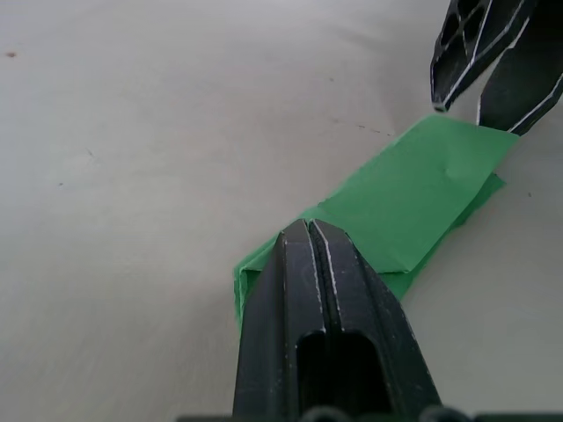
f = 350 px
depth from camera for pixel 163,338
Maybe 93 millimeters.
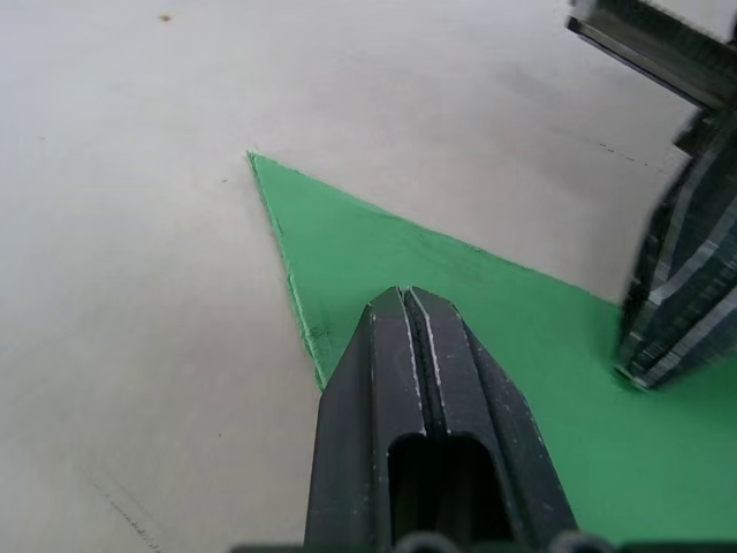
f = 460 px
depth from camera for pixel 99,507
Maybe 89 millimeters.
